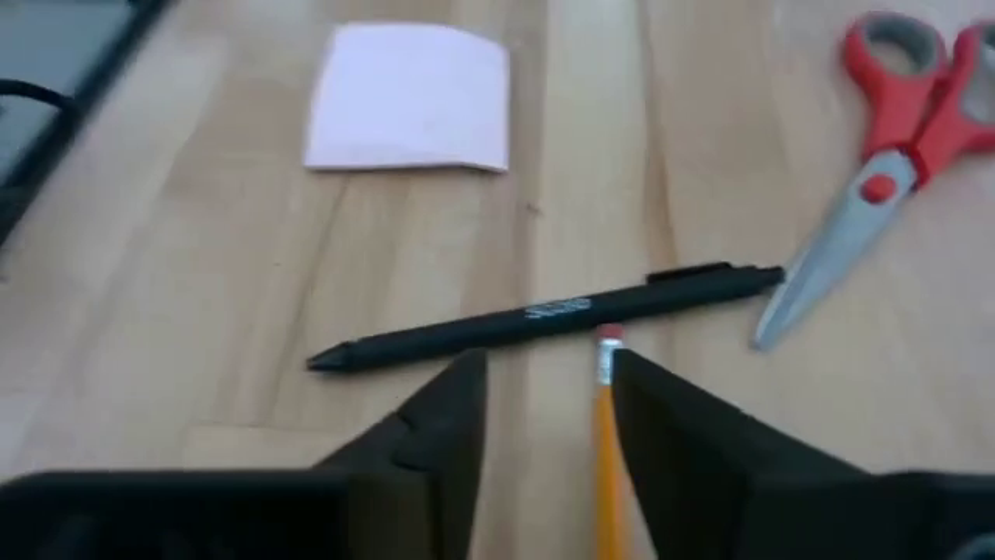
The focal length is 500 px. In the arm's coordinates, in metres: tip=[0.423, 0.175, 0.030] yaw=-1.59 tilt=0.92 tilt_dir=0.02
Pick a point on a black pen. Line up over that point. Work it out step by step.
Black pen: pixel (544, 318)
Going straight down, the gripper lands at: (543, 418)
Error right in the picture ~ 0.001 m
Error up in the picture ~ 0.027 m
Picture right, in the arm's axes = (cos(yaw), sin(yaw)) = (cos(-1.59), sin(-1.59)) = (-0.019, -1.000)
Picture up, in the arm's axes = (-sin(yaw), cos(yaw)) = (1.000, -0.019)
Move = error right * picture right + error up * picture up = 0.001 * (-0.019, -1.000) + 0.027 * (1.000, -0.019) = (0.027, -0.002) m
Goal = tip + move = (0.423, 0.175) + (0.027, -0.002) = (0.450, 0.173) m
Length of the move = sqrt(0.027**2 + (-0.002)**2) = 0.027 m
Lined up before moving (within 0.02 m)? 0.027 >= 0.02, so no
